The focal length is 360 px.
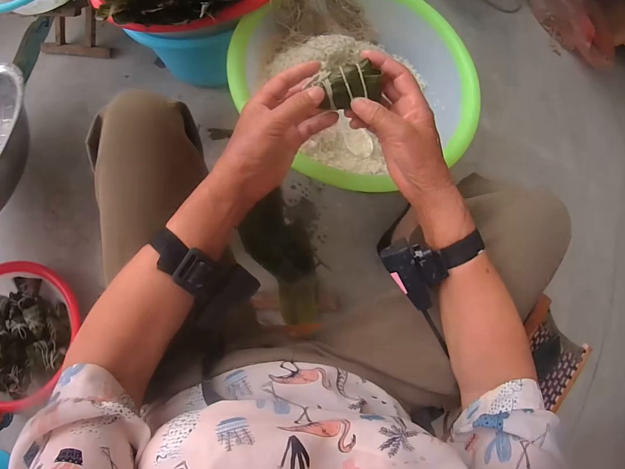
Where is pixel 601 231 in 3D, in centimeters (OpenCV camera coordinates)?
(110.8, -2.7, 101.9)

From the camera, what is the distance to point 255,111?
32.0cm

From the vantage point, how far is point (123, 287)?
261mm

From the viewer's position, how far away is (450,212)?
31.4cm

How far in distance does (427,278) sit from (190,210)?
22.7 cm

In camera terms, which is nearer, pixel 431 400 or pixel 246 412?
pixel 246 412

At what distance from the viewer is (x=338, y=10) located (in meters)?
0.521

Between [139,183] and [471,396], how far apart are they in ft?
1.310

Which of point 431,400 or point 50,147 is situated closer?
point 431,400

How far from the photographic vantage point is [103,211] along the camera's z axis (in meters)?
0.322

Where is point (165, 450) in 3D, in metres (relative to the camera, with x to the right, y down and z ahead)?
(-0.101, 0.150, 0.198)

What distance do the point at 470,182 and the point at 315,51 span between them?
1.158 ft

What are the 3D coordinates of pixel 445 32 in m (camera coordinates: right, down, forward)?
(0.218, -0.324, 0.472)

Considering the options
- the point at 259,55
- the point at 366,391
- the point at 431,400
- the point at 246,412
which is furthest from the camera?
the point at 259,55

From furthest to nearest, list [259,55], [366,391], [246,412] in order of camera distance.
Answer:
1. [259,55]
2. [366,391]
3. [246,412]

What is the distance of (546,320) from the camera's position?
1.843ft

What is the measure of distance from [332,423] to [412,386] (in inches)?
7.11

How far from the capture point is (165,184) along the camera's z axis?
0.304 metres

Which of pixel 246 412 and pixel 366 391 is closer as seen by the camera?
pixel 246 412

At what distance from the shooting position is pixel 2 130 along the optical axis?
618 mm

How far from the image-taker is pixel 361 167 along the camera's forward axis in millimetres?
552

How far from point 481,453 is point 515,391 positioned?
6.7 centimetres

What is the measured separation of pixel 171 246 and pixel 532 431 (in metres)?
0.346
